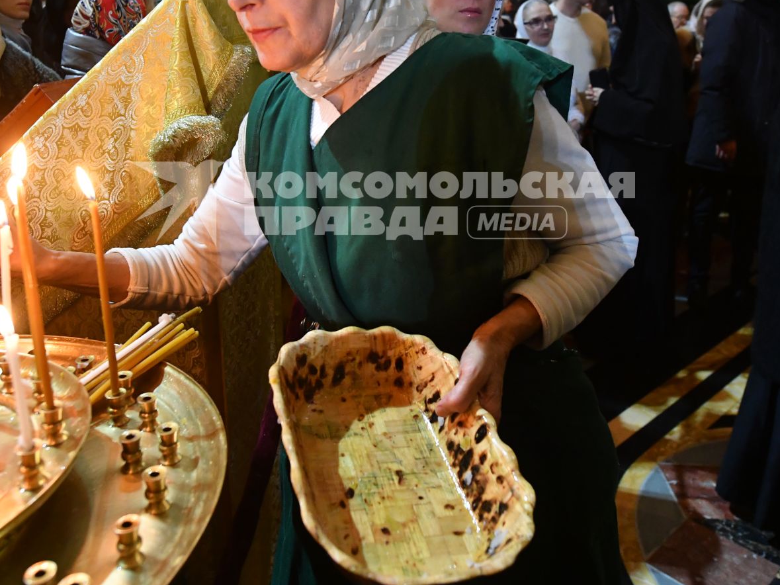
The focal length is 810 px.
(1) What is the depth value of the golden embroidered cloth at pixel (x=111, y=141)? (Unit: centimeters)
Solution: 141.7cm
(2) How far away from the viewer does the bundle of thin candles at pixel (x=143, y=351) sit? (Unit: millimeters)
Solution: 1069mm
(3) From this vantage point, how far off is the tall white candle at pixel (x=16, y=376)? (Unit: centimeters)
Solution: 77.1cm
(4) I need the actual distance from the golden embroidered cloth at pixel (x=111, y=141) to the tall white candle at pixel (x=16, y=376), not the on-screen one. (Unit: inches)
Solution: 28.1in
